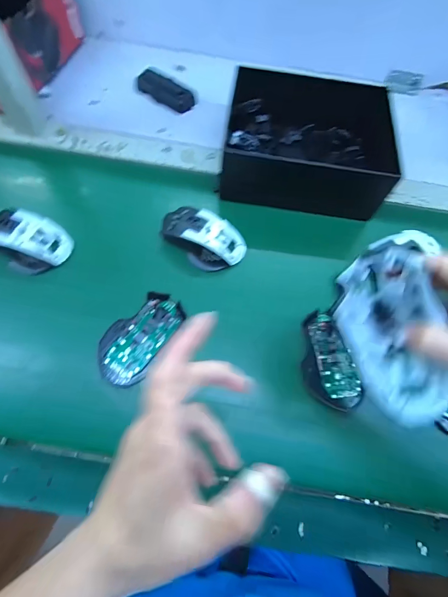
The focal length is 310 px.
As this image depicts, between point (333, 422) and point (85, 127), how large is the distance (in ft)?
1.964

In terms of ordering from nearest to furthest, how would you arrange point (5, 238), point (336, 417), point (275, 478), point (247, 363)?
point (275, 478)
point (5, 238)
point (336, 417)
point (247, 363)

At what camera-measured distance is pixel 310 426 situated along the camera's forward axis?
1.531ft

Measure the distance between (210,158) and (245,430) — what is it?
43.1 centimetres

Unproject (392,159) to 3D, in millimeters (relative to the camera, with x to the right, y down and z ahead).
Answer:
(223, -184, 405)

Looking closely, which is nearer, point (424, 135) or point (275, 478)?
point (275, 478)

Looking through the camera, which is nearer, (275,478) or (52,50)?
(275,478)

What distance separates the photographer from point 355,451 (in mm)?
429

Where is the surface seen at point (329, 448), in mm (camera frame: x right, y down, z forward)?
(154, 218, 447)

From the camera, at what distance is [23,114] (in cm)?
43.5

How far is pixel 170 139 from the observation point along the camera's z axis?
0.498 metres

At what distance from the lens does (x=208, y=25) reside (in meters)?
0.706

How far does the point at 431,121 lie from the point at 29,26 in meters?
0.697

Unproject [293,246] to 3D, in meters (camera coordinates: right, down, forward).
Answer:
(0.116, -0.087, 0.512)

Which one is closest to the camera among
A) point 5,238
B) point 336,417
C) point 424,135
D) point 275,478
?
point 275,478

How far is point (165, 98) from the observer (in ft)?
1.724

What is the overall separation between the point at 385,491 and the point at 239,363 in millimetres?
255

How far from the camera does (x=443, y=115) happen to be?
22.88 inches

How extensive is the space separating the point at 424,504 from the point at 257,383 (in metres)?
0.250

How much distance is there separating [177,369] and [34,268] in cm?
31.7

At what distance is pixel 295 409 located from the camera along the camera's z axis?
481 mm

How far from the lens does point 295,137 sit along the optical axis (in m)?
0.500
